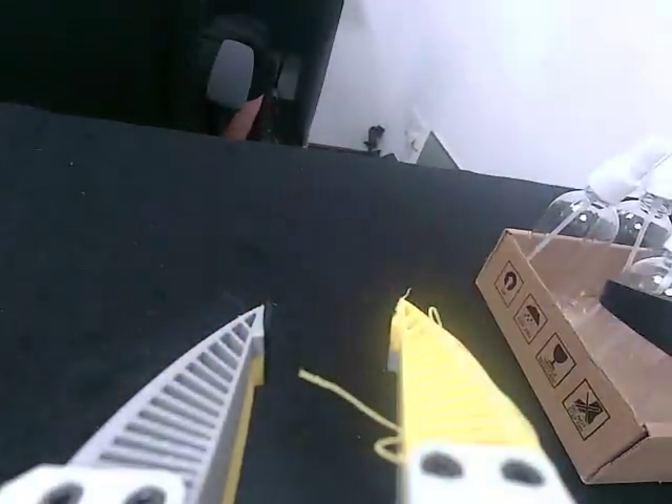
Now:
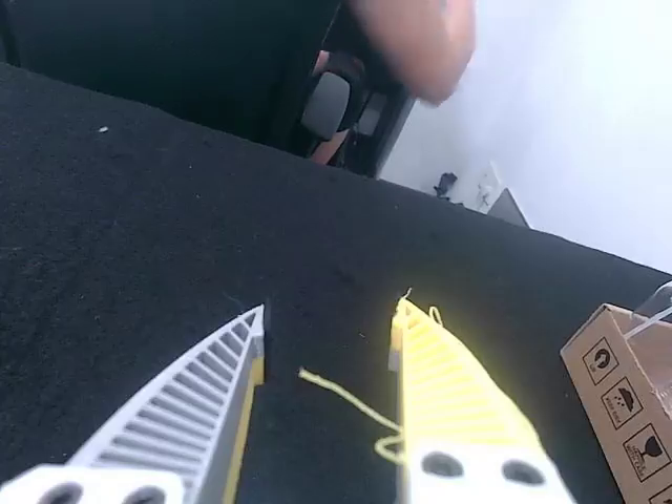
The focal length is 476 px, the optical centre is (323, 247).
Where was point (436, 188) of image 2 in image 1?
[366, 143]
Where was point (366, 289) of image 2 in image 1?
[282, 257]
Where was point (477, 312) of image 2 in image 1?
[394, 259]
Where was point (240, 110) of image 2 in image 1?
[136, 95]
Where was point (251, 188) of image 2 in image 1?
[149, 175]
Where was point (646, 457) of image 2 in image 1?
[555, 364]
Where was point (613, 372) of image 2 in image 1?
[520, 291]
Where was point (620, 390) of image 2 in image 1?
[527, 307]
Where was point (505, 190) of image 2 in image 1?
[430, 134]
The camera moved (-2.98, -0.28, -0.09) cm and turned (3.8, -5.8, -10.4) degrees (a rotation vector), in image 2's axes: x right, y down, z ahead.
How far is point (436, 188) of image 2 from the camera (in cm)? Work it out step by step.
In image 1: (366, 143)
Lens distortion: small
Without the rotation = (366, 143) rotated by (-3.8, 5.8, 10.4) degrees = (430, 188)
Parallax in x = 430 − 436 = -6 px, too small to triangulate
Depth ≈ 221.0 cm
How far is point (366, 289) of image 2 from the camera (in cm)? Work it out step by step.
In image 1: (282, 257)
Lens distortion: small
Without the rotation = (282, 257) rotated by (-3.8, 5.8, 10.4) degrees = (326, 285)
Parallax in x = 326 − 366 = -40 px
Pixels from centre = 326 − 323 = 3 px
Depth = (focal length × move right − pixels from centre × move ahead) / parallax = (476 × (-2.98) − 3 × (-0.09)) / (-40) = (-1418.48 − (-0.27)) / (-40) = -1418.21 / (-40) = 35.5 cm
